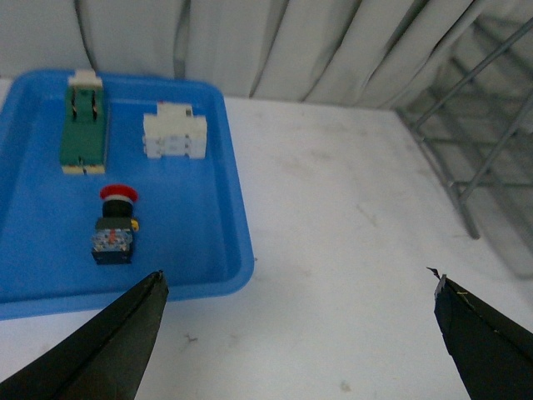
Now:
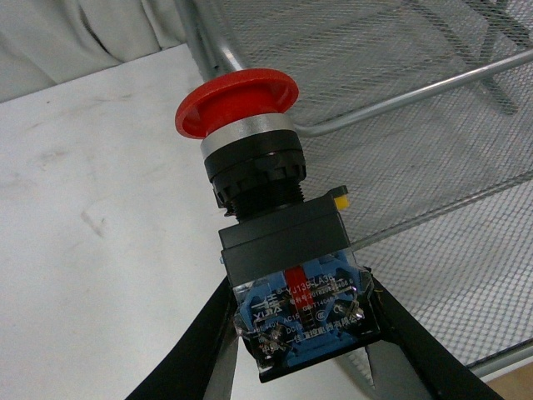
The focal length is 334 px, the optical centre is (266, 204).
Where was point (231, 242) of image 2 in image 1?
moved
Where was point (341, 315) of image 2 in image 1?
moved
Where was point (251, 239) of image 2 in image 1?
moved
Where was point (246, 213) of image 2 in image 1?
moved
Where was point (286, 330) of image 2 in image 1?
moved
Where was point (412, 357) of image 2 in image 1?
on the gripper
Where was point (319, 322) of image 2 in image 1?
moved
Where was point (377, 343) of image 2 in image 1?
on the gripper
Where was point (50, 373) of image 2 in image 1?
out of view
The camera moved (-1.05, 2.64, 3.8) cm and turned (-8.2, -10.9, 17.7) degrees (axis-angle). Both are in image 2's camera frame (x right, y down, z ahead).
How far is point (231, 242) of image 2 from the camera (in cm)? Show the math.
Match in image 1: it moved, so can't triangulate
Depth by eye ≈ 8.0 cm
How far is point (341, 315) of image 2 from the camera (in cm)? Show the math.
Match in image 1: it moved, so can't triangulate
Depth by eye ≈ 7.8 cm
